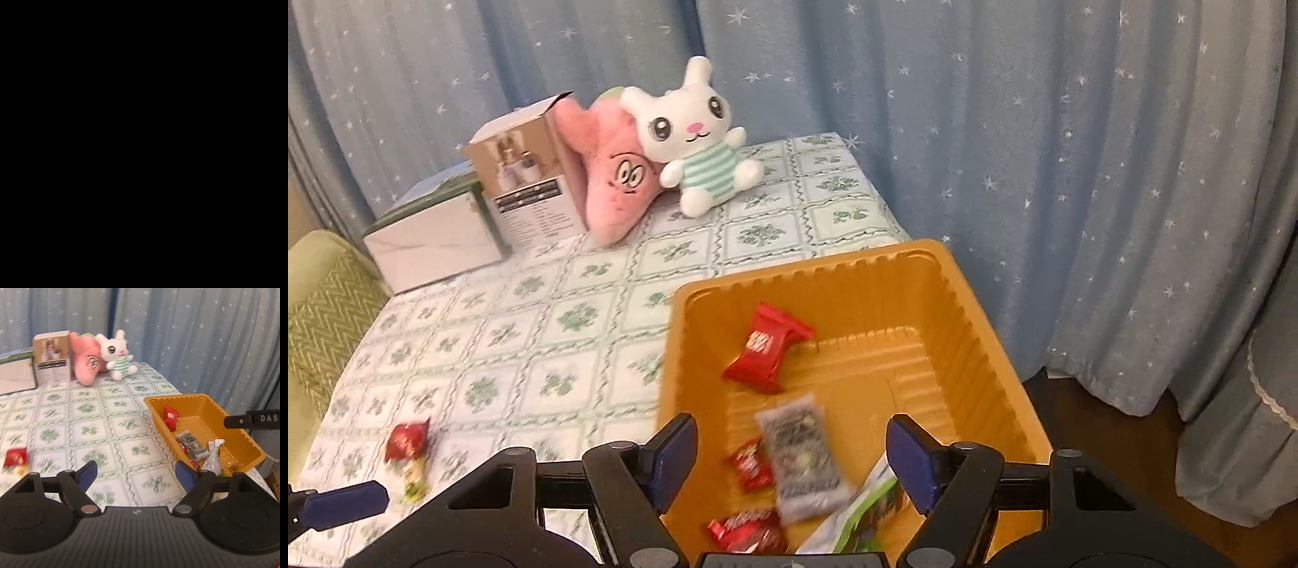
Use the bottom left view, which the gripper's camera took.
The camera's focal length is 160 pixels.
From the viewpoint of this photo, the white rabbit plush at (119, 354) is 53.2 centimeters away.
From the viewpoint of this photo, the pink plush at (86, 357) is 52.4 centimeters away.
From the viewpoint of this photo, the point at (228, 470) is 32.6 centimeters away.
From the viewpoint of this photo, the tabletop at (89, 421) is 39.7 centimeters away.
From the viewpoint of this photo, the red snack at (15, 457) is 25.1 centimeters away.
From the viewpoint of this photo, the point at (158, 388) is 57.4 centimeters away.
